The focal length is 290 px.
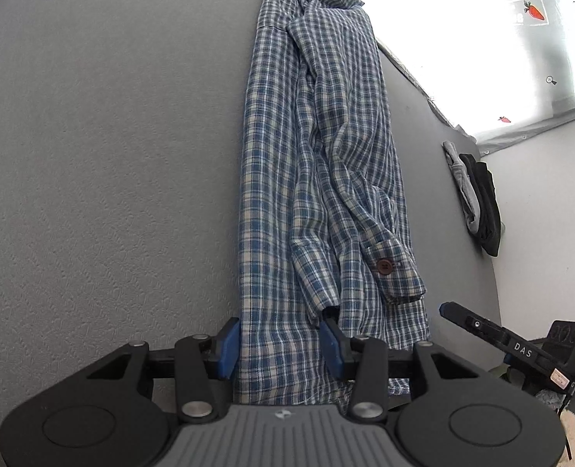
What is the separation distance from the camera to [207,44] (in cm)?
21.3

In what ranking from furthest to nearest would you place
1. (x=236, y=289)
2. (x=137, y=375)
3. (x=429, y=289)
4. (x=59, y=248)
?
(x=429, y=289) → (x=236, y=289) → (x=59, y=248) → (x=137, y=375)

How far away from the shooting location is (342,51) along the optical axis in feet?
0.93

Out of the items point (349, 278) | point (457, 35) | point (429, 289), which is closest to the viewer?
point (349, 278)

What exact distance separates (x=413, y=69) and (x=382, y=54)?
5.32 inches

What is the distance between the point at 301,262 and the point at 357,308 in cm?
5.4

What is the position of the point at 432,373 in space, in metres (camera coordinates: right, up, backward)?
(0.042, -0.039, -0.068)

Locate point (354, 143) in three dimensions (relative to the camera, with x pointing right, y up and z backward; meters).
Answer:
(0.061, 0.082, -0.250)

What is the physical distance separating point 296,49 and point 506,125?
3.157 feet

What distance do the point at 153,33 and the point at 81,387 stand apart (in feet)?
0.80

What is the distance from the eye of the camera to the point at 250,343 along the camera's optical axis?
146 millimetres

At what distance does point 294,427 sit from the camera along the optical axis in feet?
0.17

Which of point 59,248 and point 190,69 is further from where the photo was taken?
point 190,69

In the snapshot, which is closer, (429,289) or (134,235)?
(134,235)

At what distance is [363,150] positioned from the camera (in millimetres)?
260

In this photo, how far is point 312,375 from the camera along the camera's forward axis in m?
0.17

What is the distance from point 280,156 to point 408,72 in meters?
0.69

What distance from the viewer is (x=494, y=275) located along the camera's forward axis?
0.78 metres

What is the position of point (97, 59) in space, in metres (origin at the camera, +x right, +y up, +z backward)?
(-0.128, 0.123, -0.140)

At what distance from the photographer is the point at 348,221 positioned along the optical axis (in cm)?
22.7

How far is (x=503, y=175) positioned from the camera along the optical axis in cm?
82.6

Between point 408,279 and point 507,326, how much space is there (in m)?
0.82
